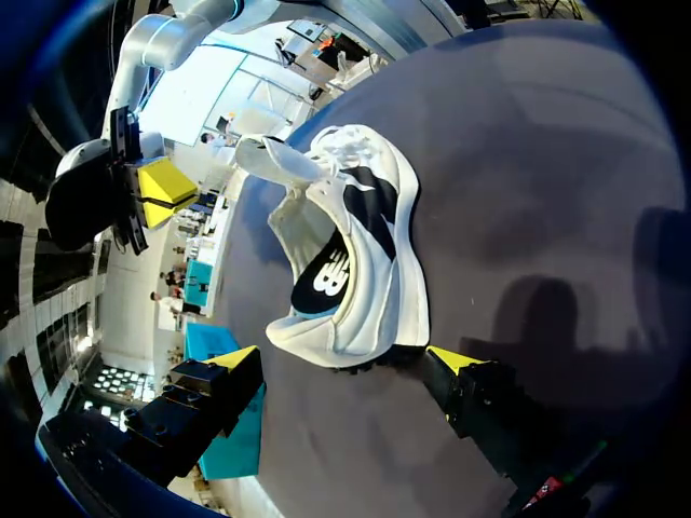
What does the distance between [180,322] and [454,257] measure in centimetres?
790.9

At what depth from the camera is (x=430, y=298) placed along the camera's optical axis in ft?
0.623

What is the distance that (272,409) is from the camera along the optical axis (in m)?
0.345

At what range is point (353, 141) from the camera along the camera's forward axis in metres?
0.203

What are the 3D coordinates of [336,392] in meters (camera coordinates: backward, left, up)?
(-0.245, 0.009, -0.154)

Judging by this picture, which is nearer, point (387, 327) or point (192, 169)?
point (387, 327)

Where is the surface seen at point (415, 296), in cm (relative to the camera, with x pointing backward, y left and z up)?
(-18.0, -5.9, -2.6)

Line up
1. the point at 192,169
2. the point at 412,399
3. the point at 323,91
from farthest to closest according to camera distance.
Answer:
the point at 192,169, the point at 323,91, the point at 412,399

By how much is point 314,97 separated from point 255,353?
374.2cm

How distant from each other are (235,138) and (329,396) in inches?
159.19

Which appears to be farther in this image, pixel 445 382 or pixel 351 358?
pixel 351 358

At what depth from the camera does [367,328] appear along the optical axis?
15.0 centimetres

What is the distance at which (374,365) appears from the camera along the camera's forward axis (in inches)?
8.50

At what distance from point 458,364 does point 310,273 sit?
0.143 metres

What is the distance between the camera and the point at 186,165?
4.107 meters

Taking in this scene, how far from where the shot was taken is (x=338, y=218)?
0.156 m

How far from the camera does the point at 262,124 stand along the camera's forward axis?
3.088 metres

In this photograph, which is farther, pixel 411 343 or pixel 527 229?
pixel 411 343

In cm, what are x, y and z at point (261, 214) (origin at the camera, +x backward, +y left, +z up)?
(-59.7, 22.7, 14.0)

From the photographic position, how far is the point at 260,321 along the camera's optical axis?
44.4 cm

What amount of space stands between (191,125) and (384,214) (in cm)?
207.4

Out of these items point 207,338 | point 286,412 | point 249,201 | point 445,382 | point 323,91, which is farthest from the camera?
point 323,91

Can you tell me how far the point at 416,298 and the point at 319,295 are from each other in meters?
0.079
